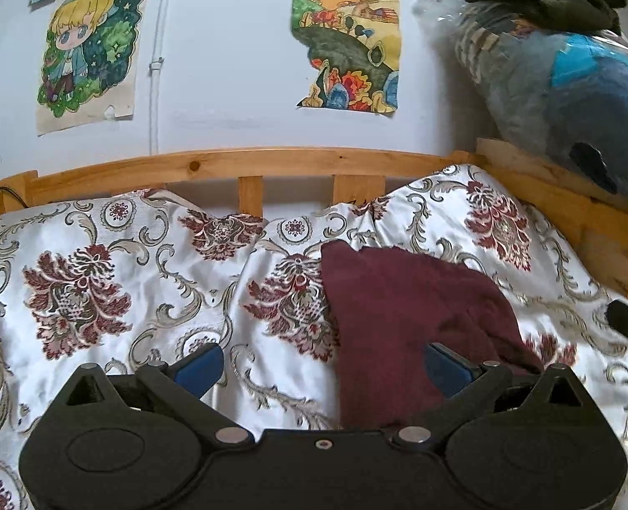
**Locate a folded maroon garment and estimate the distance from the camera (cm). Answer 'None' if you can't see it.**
(408, 316), 30.0cm

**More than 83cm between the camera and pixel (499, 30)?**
Nope

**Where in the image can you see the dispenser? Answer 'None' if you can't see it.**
None

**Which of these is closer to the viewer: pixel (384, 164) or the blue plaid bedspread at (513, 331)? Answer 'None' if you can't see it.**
None

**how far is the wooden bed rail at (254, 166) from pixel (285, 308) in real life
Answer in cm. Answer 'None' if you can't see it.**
29.8

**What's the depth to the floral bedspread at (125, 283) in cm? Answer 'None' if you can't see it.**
37.9

